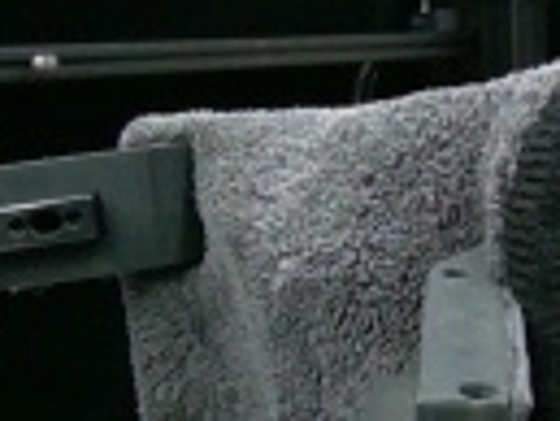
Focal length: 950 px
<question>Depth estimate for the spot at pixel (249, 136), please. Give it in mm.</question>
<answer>177 millimetres from the camera.</answer>
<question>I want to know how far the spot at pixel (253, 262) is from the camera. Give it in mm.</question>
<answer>167 millimetres.</answer>
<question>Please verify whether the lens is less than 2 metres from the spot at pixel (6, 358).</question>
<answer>Yes</answer>
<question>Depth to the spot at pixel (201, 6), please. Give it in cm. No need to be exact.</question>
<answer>About 131 centimetres.</answer>
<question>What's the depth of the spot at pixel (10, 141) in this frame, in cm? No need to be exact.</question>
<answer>121 centimetres or so.</answer>
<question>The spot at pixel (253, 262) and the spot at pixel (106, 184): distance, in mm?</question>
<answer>I get 41 millimetres.</answer>
